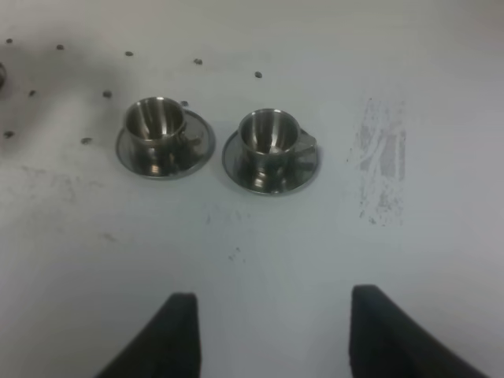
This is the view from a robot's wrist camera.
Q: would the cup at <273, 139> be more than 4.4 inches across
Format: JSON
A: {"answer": false}
